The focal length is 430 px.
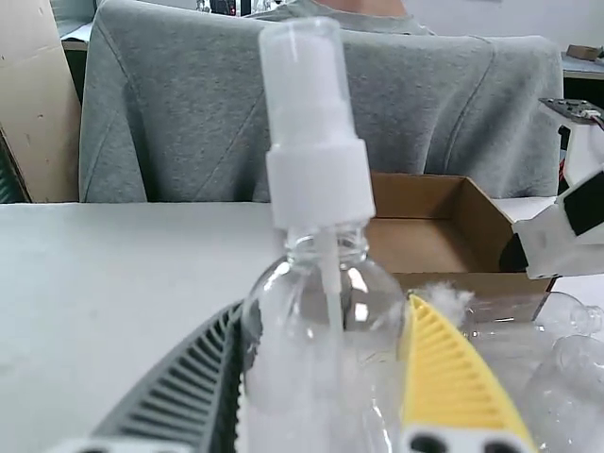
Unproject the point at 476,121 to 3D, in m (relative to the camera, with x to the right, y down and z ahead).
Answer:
(0.199, -0.125, 0.494)

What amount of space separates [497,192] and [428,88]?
6.78 inches

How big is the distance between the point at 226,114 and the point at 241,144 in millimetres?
37

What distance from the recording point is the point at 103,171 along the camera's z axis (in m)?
0.474

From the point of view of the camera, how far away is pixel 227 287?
0.342 meters

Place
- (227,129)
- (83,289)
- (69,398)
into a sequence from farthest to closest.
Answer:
(227,129)
(83,289)
(69,398)

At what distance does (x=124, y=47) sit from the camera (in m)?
0.414

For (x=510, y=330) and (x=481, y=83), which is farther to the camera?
(x=481, y=83)

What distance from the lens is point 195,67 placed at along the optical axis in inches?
16.74

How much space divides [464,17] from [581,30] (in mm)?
636

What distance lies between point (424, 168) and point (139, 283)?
34.3 centimetres

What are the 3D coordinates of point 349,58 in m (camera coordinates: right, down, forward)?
(0.046, -0.170, 0.425)

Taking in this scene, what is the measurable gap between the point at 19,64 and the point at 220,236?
760 mm

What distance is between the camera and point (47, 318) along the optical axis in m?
0.301

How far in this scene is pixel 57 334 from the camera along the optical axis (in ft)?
0.946

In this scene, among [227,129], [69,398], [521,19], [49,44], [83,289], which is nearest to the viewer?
[69,398]

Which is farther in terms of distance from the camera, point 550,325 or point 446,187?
point 446,187

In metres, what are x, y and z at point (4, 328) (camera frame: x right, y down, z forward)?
(-0.204, 0.068, 0.290)

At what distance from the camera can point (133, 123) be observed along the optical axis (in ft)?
1.503

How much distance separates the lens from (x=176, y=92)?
43.7 cm

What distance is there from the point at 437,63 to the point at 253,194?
24.3 centimetres

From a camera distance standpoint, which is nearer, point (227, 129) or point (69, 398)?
point (69, 398)

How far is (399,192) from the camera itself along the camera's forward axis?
480 millimetres
